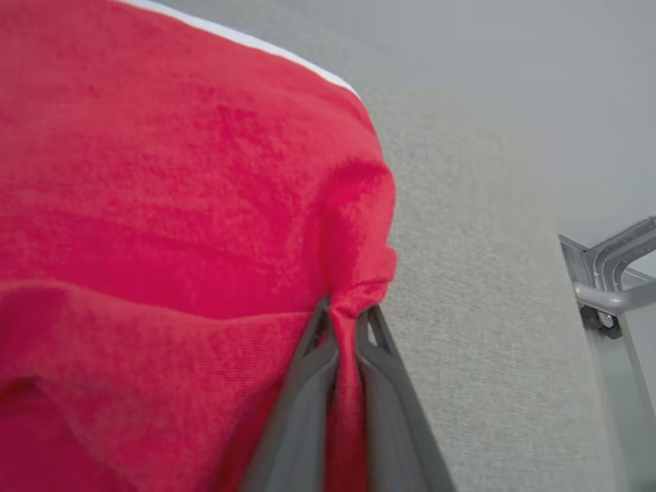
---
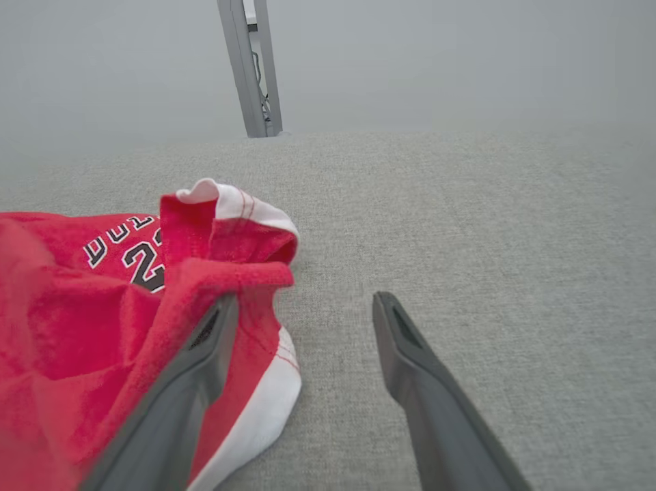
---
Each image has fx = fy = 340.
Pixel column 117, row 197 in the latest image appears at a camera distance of 247 mm.
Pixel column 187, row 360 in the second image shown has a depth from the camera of 74 mm.
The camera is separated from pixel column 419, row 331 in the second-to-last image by 156 mm.
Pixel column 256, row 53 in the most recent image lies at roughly 548 mm from the camera.
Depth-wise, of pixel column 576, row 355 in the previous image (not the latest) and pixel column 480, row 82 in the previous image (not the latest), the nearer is pixel column 576, row 355 in the previous image (not the latest).
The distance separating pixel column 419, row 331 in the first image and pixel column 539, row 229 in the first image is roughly 157 mm.
